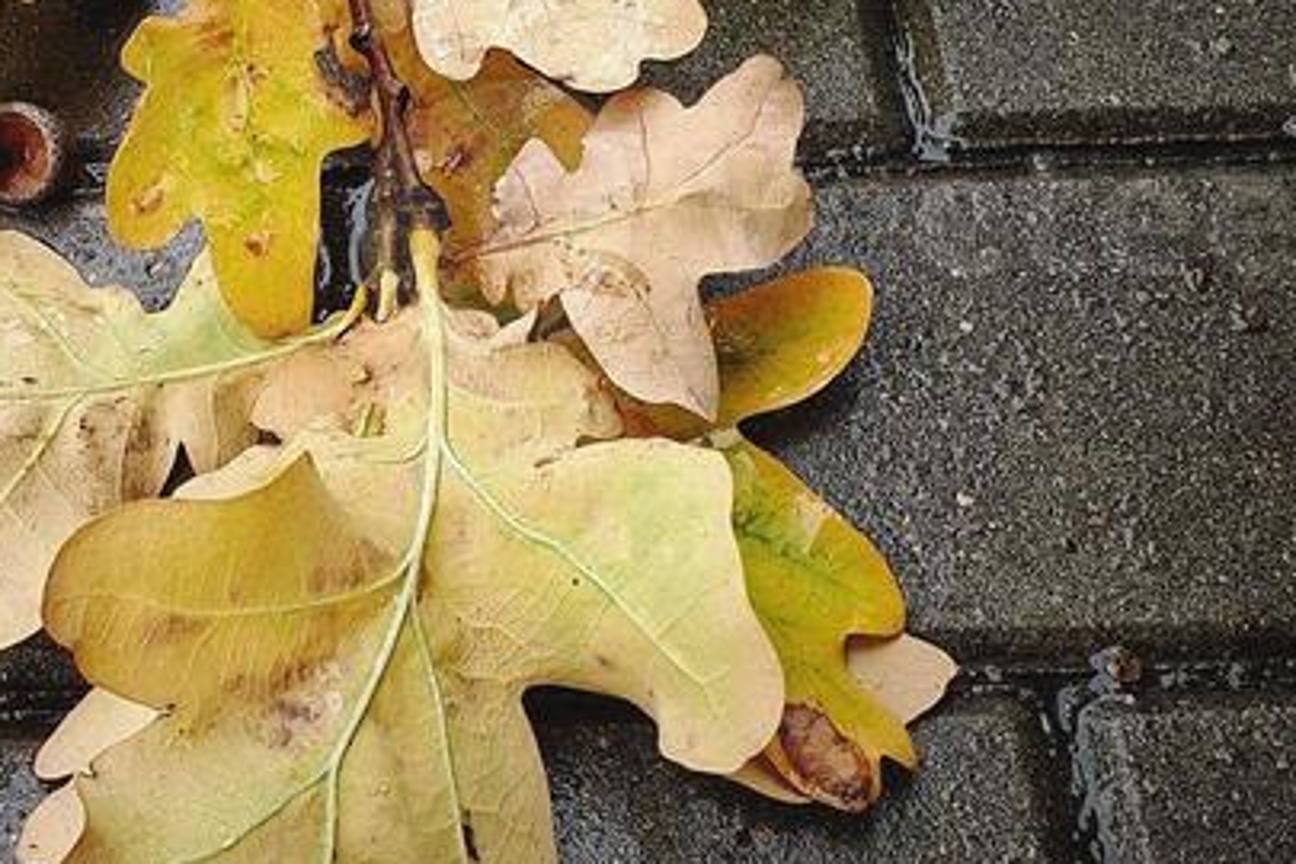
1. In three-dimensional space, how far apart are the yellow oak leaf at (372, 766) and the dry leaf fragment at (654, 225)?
9.4 centimeters
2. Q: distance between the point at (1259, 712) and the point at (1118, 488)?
4.1 centimeters
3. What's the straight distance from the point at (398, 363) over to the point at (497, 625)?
4.3 centimeters
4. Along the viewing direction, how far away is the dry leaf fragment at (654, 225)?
42.4 centimeters
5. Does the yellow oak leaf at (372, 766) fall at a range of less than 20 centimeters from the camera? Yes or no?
no
